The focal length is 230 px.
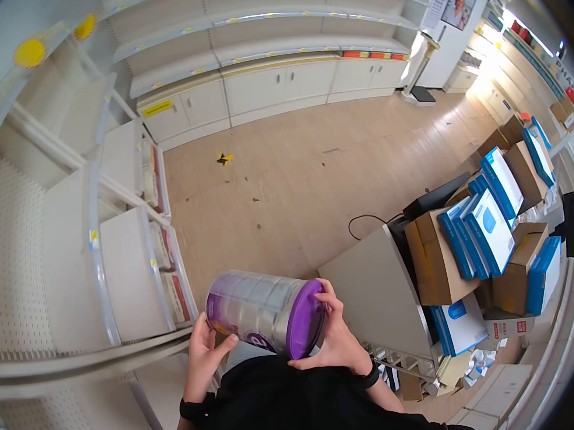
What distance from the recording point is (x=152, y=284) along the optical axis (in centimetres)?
78.1

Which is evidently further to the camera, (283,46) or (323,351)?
(283,46)

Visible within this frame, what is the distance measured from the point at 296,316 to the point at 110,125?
151.9 centimetres

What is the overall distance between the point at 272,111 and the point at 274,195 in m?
0.810

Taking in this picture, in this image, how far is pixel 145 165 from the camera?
1.150 meters

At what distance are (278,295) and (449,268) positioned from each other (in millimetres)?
429

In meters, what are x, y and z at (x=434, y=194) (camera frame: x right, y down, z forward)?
(0.534, -0.076, 0.685)

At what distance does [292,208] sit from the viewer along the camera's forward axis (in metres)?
1.529

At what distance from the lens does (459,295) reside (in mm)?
412

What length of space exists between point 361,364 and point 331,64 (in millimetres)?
1891

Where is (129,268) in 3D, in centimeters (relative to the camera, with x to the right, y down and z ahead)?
(-65.4, 22.5, 76.4)

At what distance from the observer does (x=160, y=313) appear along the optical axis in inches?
29.14

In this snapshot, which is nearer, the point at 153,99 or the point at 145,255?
the point at 145,255

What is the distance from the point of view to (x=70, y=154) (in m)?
0.510

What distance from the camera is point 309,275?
1.384 meters

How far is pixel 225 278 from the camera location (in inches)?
14.34

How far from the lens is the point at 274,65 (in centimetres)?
139.2

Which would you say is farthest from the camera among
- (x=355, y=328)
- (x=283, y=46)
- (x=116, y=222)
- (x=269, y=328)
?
(x=283, y=46)

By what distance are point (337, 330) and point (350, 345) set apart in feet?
0.119

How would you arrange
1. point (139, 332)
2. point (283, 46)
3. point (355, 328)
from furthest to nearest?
point (283, 46) > point (355, 328) > point (139, 332)

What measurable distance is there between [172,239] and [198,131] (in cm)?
91.5

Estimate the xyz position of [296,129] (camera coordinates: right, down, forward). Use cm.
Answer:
(9.4, -72.6, 184.2)

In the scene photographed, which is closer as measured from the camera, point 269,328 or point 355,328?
point 269,328
